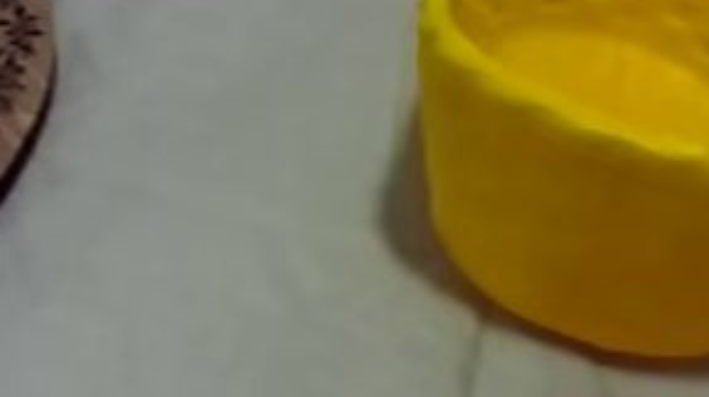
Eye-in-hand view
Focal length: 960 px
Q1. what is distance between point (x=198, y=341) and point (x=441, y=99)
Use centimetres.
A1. Approximately 11.5 centimetres.

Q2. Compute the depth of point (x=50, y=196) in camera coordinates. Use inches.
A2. Approximately 14.0 inches.

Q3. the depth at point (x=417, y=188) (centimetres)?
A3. Looks like 37.9 centimetres.

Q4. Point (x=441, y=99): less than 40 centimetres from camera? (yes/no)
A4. yes

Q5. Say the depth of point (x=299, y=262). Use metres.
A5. Somewhere near 0.347 metres.

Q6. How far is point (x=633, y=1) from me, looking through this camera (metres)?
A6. Point (x=633, y=1) sits about 0.448 metres away.

